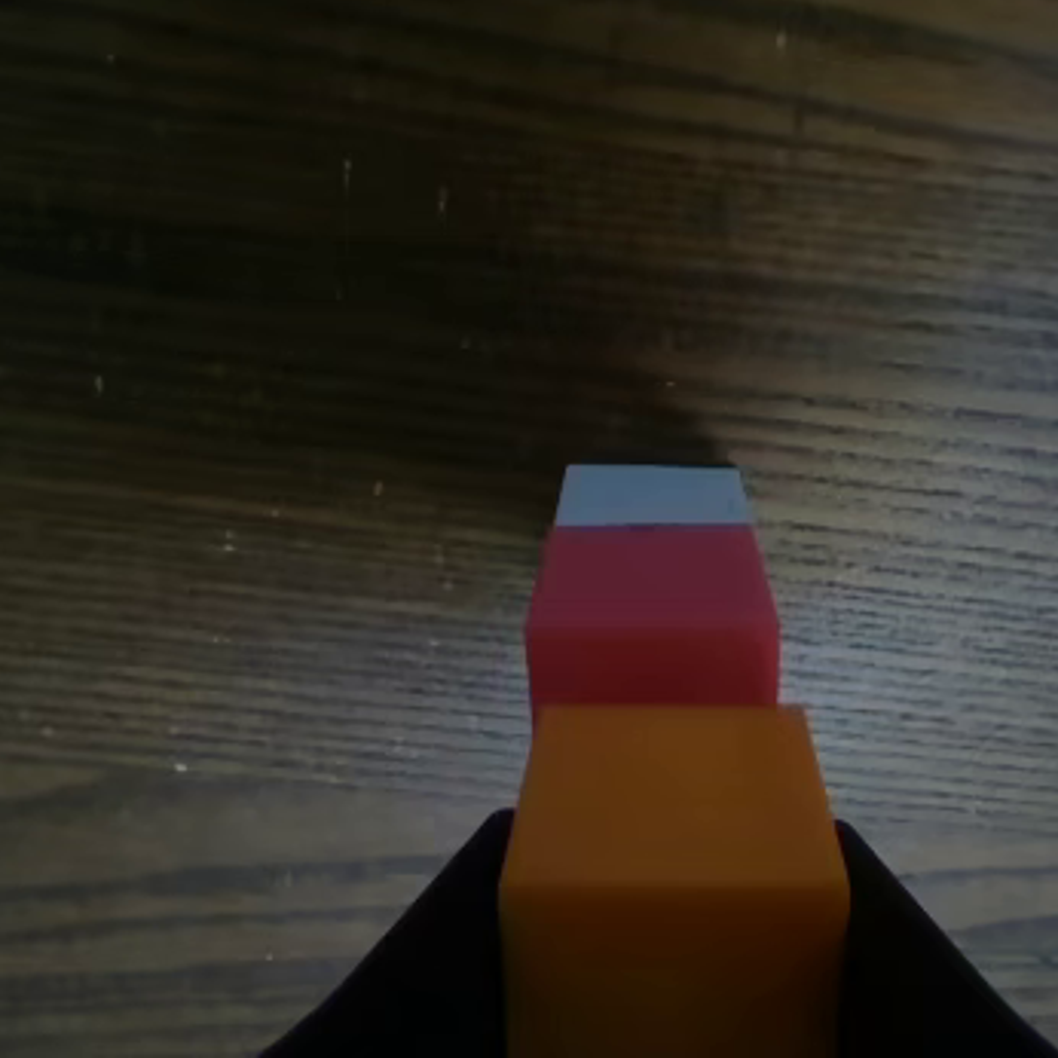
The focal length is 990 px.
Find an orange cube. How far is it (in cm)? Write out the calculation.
Pixel: (674, 885)
Endpoints: (503, 882), (845, 882)
Size in the image = 845 - 503 = 342 px
Real size ≈ 2.6 cm
Depth = focal length * real size / size in the image = 990 * 2.6 / 342 = 7.5 cm
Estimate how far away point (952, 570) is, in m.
0.155
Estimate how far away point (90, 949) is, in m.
0.175
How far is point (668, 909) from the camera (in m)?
0.075
